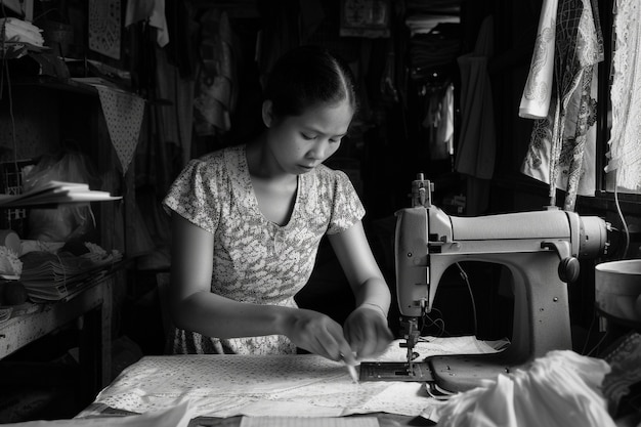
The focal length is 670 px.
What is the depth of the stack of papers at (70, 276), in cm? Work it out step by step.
Edge pixels: (22, 268), (119, 265)
Real size ≈ 32.0 cm
Size in pixels = √((119 − 22)² + (268 − 265)²) = 97 px
Depth = focal length × real size / size in pixels = 670 × 32.0 / 97 = 221.0 cm
